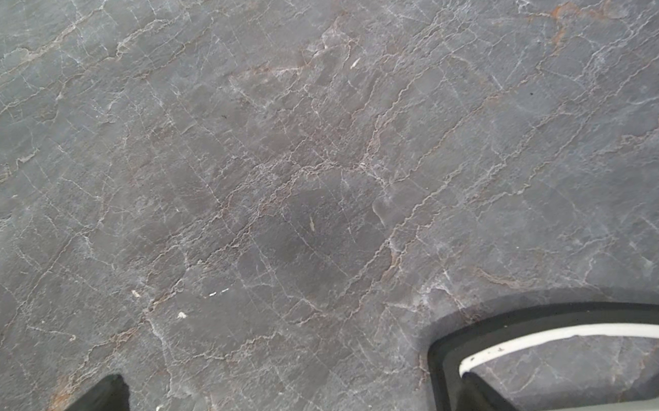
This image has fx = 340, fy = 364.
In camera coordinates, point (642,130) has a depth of 0.211 m.
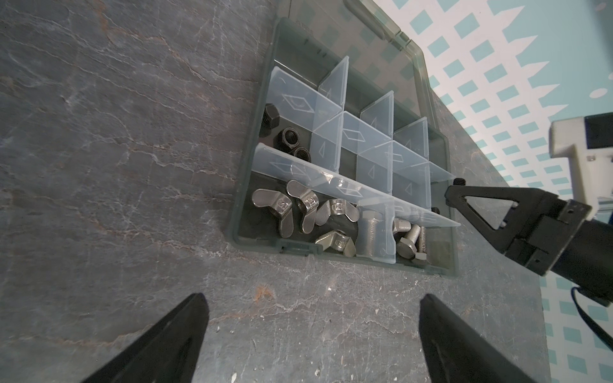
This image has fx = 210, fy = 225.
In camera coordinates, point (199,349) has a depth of 0.096 m.
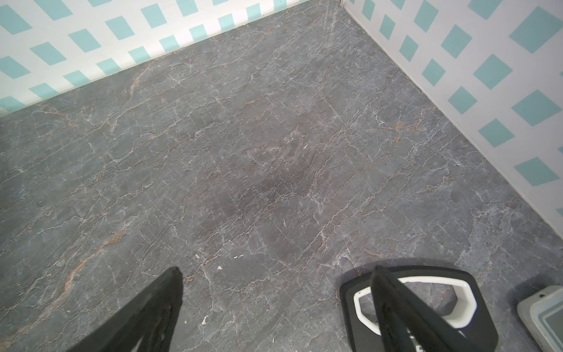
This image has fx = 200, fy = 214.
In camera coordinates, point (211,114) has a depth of 0.303 m.
